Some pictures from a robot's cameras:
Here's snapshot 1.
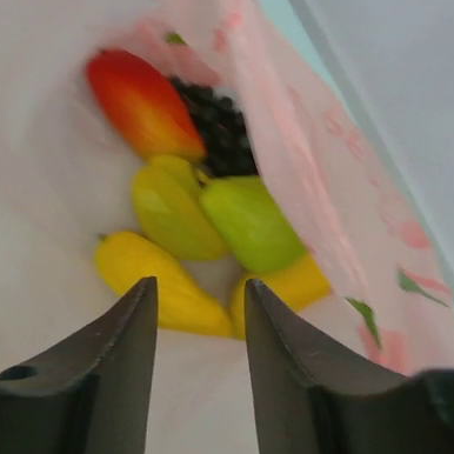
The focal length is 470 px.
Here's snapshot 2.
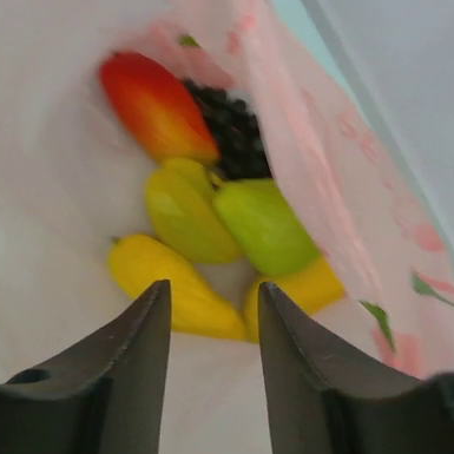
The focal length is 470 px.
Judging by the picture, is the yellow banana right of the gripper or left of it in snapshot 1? left
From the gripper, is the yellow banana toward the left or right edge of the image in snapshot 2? left
